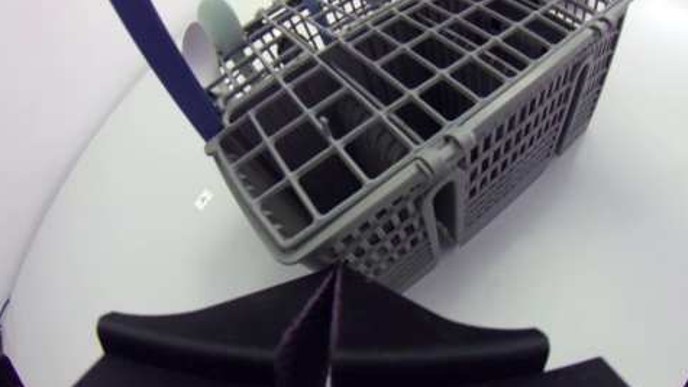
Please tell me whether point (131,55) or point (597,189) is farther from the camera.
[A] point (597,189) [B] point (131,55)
[B]
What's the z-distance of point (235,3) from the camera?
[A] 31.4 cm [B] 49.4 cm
[B]
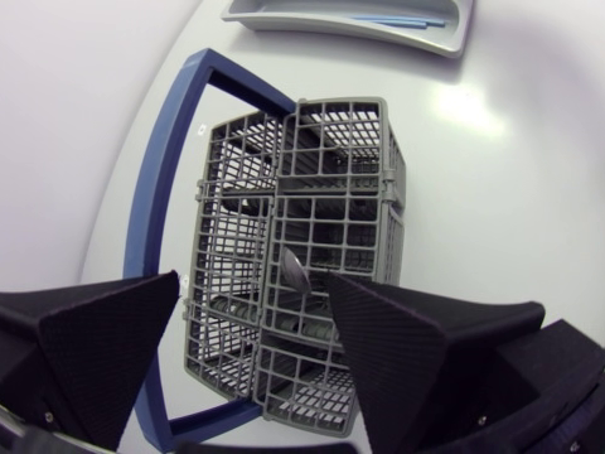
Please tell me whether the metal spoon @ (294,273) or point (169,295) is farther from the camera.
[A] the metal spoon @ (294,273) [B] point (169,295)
[A]
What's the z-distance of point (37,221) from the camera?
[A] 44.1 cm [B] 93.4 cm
[A]
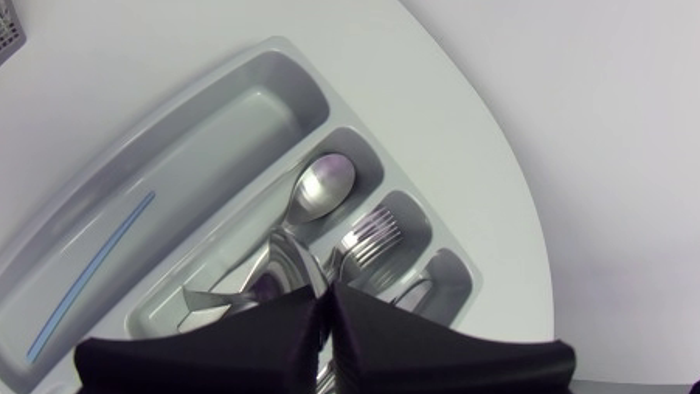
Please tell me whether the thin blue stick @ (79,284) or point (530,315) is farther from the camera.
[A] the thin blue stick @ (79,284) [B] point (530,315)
[B]
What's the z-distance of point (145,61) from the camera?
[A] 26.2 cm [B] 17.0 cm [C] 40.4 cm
[A]
